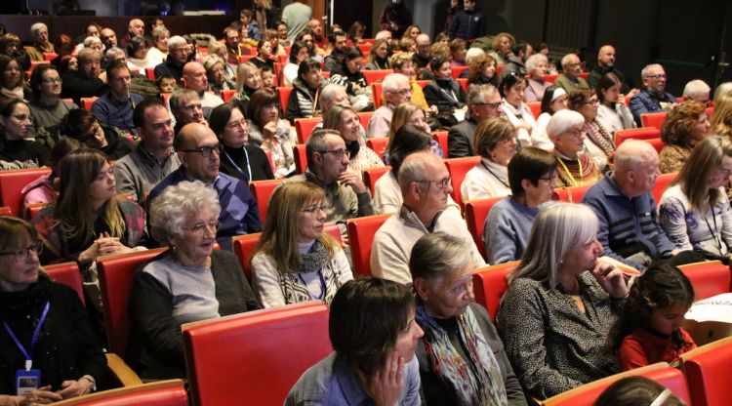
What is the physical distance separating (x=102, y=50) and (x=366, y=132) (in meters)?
4.20

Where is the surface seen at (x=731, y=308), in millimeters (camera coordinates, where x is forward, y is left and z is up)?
(2691, -1319, -382)

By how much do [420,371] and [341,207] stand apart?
1.75 meters

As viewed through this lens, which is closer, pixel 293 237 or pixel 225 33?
pixel 293 237

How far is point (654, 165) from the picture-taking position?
3.68m

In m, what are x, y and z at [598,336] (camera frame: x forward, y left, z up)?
(2.55, -0.80, -0.46)

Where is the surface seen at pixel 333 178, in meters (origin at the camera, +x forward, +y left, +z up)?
(3.87, 0.17, 0.13)

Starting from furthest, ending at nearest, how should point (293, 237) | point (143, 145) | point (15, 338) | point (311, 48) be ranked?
point (311, 48), point (143, 145), point (293, 237), point (15, 338)

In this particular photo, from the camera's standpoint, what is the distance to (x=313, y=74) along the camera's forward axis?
681 cm

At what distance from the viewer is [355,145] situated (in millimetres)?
4688

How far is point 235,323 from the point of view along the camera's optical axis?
2.16 metres

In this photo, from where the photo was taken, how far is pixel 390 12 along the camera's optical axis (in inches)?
520

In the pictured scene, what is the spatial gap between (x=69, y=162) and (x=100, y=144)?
1.45 metres

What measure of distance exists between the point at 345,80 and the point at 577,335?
538cm

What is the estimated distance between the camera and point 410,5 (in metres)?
14.3

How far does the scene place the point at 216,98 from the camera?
20.6 ft

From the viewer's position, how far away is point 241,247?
2994 millimetres

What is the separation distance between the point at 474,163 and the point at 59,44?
643 cm

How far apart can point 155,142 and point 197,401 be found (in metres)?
2.28

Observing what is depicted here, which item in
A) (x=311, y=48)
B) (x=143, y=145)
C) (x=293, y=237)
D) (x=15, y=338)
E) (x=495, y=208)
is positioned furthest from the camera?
(x=311, y=48)

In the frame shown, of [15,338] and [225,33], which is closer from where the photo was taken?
[15,338]

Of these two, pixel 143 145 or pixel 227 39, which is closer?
pixel 143 145

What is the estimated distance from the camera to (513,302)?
2.51 m
